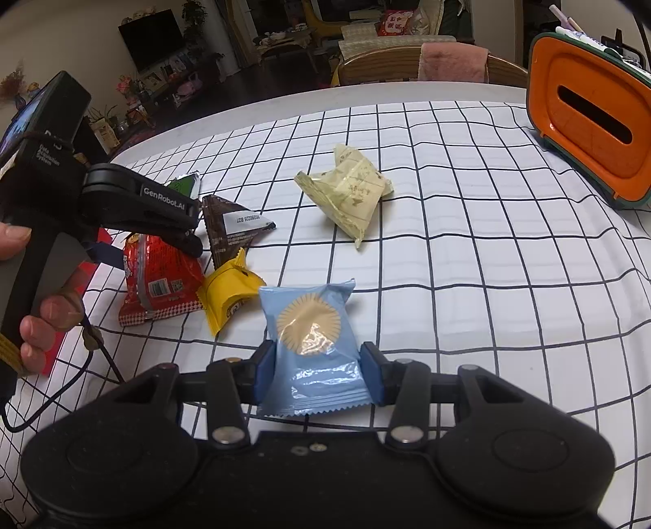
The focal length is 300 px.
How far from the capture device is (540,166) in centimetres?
24.6

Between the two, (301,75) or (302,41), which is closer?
(302,41)

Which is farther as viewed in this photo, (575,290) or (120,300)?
(120,300)

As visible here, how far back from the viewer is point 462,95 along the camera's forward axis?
37.2cm

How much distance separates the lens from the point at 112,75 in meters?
2.032

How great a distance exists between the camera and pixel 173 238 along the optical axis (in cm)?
21.0

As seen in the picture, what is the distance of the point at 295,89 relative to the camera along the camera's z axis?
8.084ft

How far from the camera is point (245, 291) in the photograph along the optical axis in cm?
20.9

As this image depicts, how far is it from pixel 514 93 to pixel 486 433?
1.801 feet

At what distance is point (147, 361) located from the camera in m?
0.218

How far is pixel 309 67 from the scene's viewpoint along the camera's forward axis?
2864 mm

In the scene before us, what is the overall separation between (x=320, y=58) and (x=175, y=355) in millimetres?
3776

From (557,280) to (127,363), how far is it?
0.357m

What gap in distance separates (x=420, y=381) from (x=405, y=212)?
19.2cm

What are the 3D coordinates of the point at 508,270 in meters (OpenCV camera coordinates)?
(0.140, -0.005, 0.194)

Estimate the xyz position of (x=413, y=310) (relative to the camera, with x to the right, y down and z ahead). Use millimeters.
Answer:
(62, 22, 195)

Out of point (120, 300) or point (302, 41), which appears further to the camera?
point (302, 41)
